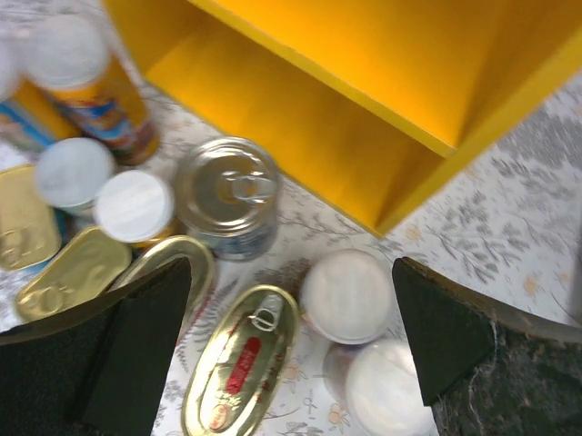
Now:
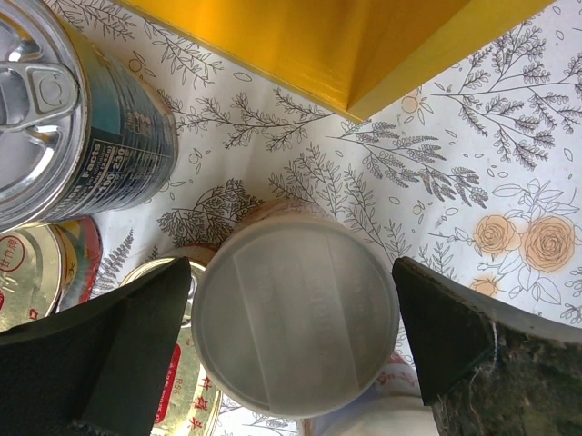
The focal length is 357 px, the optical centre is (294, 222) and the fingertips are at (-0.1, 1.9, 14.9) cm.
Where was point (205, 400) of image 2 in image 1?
[268, 383]
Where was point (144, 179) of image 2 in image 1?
[261, 245]
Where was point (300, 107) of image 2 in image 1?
[348, 225]
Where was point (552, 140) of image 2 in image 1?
[497, 269]
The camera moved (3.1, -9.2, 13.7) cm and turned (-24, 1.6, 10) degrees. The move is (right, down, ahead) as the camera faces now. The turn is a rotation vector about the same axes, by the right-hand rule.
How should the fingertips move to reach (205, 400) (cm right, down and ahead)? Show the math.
Same point in image 1: (268, 383)
Lens distortion: small
Without the rotation = (268, 383) rotated by (24, -1.6, -10) degrees = (274, 227)
Parallax in y = 227 - 400 = -173 px
Pixels from centre = 227 - 222 = 5 px
Depth = (focal length * move down - pixels from centre * move ahead) / parallax = (357 * (-9.2) - 5 * 13.7) / (-173) = (-3284.4 - 68.5) / (-173) = -3352.9 / (-173) = 19.4 cm
Right of the camera = (x - centre x) * depth / focal length = (205 - 294) * 19.4 / 357 = -4.8 cm
Down from the camera = (y - centre y) * depth / focal length = (400 - 222) * 19.4 / 357 = 9.7 cm
From the fingertips = (right, down, depth) - fingertips = (-4.8, 9.7, 19.4) - (-0.1, 1.9, 14.9) = (-4.7, 7.8, 4.5) cm
Would the fingertips close on that exact spot? no
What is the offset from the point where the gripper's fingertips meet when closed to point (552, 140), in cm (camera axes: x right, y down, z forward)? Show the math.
Same point in image 1: (497, 269)
Lens distortion: small
Without the rotation = (497, 269) rotated by (24, -1.6, -10) degrees = (486, 80)
Parallax in x = 486 - 552 = -66 px
Pixels from centre = 486 - 294 = 192 px
Depth = (focal length * move right - pixels from centre * move ahead) / parallax = (357 * 3.1 - 192 * 13.7) / (-66) = (1106.7 - 2630.4) / (-66) = -1523.7 / (-66) = 23.1 cm
Right of the camera ~ 17.0 cm
Down from the camera ~ -5.4 cm
From the fingertips = (right, down, depth) - fingertips = (17.0, -5.4, 23.1) - (-0.1, 1.9, 14.9) = (17.1, -7.3, 8.2) cm
Would the fingertips close on that exact spot? no
